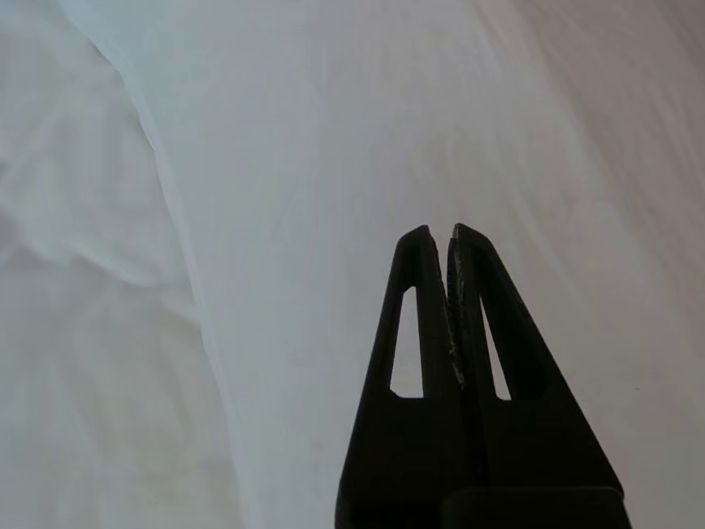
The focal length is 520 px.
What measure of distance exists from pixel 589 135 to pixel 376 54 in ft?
0.315

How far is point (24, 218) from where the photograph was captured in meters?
0.368

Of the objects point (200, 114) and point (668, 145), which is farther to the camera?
point (200, 114)

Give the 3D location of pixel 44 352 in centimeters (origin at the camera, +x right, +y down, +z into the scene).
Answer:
(-18.7, 5.4, 34.1)

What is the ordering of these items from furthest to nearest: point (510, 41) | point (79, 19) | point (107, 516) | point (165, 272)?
1. point (79, 19)
2. point (165, 272)
3. point (107, 516)
4. point (510, 41)

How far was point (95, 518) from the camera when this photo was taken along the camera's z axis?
313 millimetres

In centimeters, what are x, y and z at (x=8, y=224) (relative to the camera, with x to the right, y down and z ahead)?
(-22.3, -2.6, 36.5)

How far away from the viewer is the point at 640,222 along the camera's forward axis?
18.1 centimetres

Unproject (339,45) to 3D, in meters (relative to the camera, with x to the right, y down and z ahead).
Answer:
(-0.006, -0.097, 0.235)

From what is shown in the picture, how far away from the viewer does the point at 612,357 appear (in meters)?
0.170

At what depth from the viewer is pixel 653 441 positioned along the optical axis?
161mm

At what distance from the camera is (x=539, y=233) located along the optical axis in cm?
18.7

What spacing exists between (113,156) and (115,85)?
0.058 m

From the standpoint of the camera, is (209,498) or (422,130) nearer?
(422,130)

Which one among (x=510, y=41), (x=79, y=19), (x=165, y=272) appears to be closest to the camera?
(x=510, y=41)

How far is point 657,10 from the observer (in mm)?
240

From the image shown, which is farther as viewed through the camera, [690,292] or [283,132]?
[283,132]

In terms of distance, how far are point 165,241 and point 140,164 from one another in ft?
0.203

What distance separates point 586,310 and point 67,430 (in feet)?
0.992

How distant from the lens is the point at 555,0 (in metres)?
0.222

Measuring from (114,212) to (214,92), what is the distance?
0.474ft

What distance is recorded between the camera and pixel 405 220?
0.212m

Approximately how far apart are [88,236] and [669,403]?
0.352 meters
